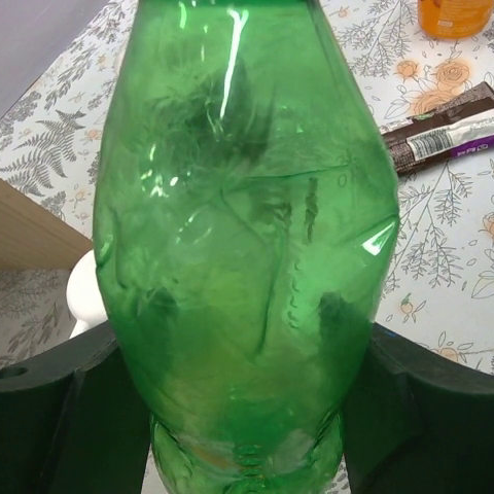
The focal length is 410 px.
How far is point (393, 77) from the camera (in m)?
0.372
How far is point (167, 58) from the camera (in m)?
0.063
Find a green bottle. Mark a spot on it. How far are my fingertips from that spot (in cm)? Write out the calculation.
Where the fingertips would meet: pixel (245, 299), depth ≈ 14.9 cm
Green bottle: pixel (248, 206), depth ≈ 6.2 cm
Forward = object depth − fingertip depth = 6.2 − 14.9 = -8.7 cm
Right of the fingertips ≈ 0.1 cm
Down from the fingertips ≈ -2.5 cm
Total distance = √(forward² + right² + down²) = √((-8.7)² + 0.1² + (-2.5)²) = 9.1 cm
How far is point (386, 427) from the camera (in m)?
0.081
